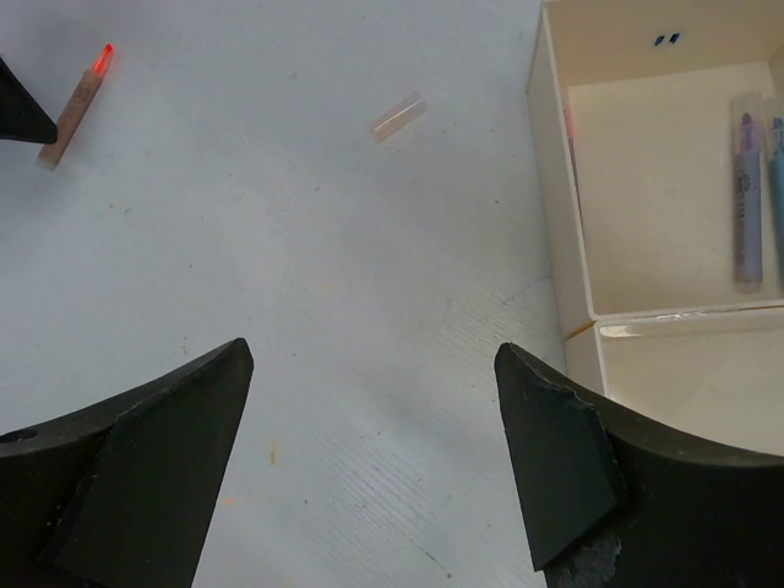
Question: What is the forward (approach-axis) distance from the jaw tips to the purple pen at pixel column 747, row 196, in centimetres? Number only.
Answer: 13

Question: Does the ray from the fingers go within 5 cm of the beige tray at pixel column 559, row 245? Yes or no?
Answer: no

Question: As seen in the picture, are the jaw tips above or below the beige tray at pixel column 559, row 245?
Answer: below

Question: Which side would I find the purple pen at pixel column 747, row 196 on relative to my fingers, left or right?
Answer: right

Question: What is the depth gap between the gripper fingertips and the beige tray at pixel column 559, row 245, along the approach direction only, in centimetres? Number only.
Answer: 11

